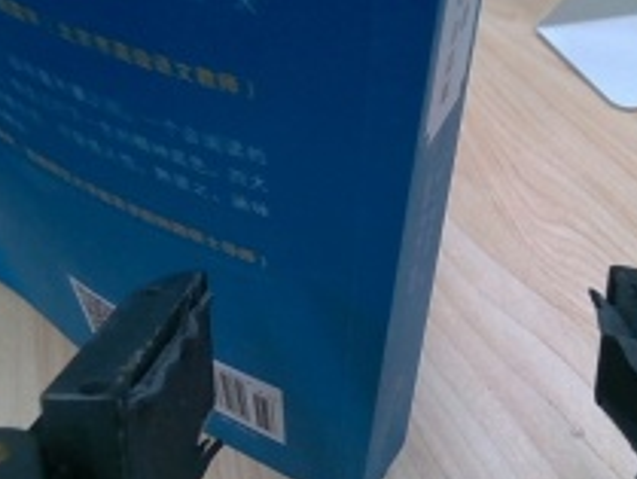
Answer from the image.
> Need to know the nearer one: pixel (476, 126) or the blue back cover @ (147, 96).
The blue back cover @ (147, 96).
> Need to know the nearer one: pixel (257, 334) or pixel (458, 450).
Pixel (257, 334).
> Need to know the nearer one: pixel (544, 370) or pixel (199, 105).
Pixel (199, 105).
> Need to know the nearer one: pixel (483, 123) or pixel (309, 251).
Pixel (309, 251).
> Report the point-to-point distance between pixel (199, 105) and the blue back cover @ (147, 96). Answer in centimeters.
Around 1.3 centimetres.
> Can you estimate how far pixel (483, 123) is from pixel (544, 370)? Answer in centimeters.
Around 13.9 centimetres.
